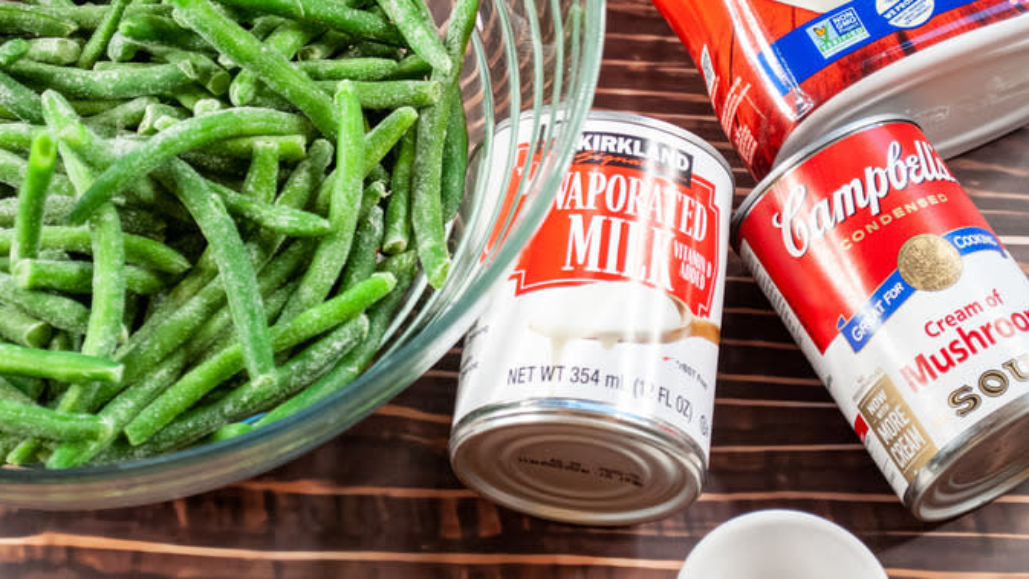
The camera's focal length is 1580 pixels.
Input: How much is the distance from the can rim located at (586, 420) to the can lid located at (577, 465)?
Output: 0.027 metres
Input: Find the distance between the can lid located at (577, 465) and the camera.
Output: 0.460 metres
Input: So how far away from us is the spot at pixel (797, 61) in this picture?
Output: 0.493 metres
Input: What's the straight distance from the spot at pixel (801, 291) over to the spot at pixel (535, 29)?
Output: 0.117 metres
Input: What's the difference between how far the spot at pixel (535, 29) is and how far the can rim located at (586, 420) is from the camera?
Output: 0.066 metres
